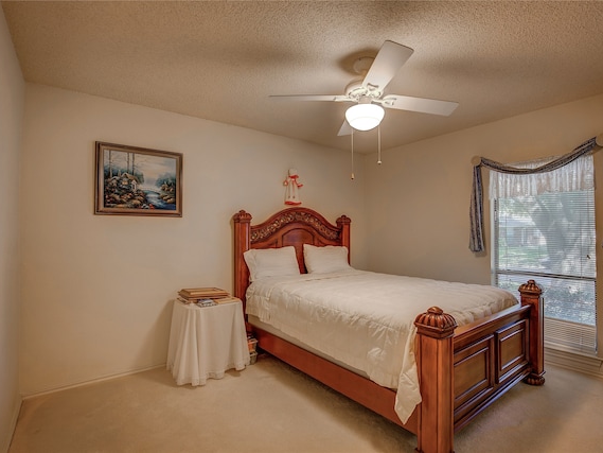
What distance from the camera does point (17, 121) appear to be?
7.82ft

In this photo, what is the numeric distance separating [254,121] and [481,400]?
3.16m

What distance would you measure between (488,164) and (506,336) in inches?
75.3

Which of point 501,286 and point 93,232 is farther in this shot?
point 501,286

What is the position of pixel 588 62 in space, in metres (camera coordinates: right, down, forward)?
(2.03, -1.16, 2.30)

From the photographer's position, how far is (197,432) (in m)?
2.12

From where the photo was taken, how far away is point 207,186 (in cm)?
351

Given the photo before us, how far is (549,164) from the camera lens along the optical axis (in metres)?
3.05

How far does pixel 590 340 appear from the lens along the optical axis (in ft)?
9.56

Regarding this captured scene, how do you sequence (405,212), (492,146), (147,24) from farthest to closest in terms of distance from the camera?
1. (405,212)
2. (492,146)
3. (147,24)

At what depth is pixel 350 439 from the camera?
202cm

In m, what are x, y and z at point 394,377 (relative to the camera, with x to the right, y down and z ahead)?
(0.54, 0.87, 1.90)

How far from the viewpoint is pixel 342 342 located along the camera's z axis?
2232 millimetres

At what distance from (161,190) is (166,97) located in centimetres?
85

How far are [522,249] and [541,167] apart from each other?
2.79ft

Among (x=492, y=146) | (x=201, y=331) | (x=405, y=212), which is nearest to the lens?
(x=201, y=331)

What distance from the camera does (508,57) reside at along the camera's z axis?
225cm

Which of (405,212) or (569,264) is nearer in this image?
(569,264)

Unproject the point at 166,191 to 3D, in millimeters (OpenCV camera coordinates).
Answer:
(-1306, -341, 3235)

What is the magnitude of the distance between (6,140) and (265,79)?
1732 mm

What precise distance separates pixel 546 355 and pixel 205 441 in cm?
320

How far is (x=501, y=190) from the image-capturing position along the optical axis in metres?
3.49

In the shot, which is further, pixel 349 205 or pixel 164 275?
pixel 349 205
